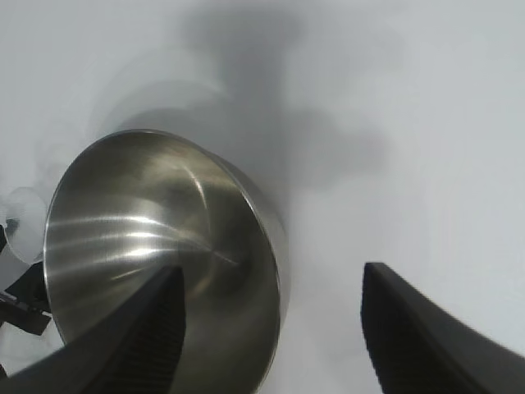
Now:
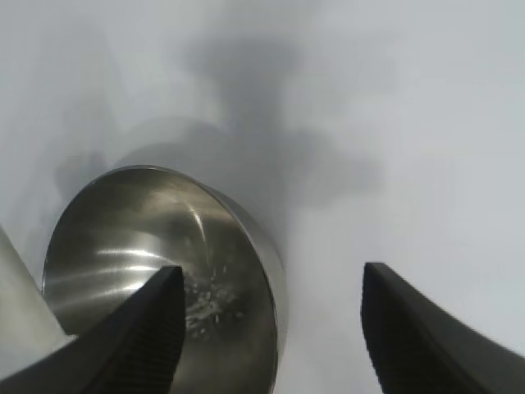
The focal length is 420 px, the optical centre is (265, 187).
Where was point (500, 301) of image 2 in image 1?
[504, 271]
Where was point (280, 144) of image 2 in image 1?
[283, 109]
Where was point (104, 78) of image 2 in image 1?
[100, 38]
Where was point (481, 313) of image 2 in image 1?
[484, 283]
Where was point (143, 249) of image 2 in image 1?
[144, 216]
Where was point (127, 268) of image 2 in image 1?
[128, 235]
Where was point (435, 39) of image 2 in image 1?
out of view
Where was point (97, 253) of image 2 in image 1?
[97, 219]
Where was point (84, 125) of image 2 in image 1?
[81, 88]
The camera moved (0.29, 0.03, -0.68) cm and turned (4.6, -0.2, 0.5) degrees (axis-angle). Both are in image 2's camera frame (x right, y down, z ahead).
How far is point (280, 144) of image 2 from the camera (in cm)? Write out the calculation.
Same point in image 1: (283, 109)
Lens distortion: small
Without the rotation = (283, 109) rotated by (-4.6, 0.2, -0.5) degrees = (284, 143)
Disparity in x = 284 − 280 = 4 px, too small to triangulate
Estimated depth ≈ 32.7 cm
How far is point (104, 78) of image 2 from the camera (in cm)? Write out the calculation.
Same point in image 1: (100, 38)
Lens distortion: small
Without the rotation = (100, 38) rotated by (-4.6, 0.2, -0.5) degrees = (105, 77)
Disparity in x = 105 − 104 = 1 px, too small to triangulate
Estimated depth ≈ 39.1 cm
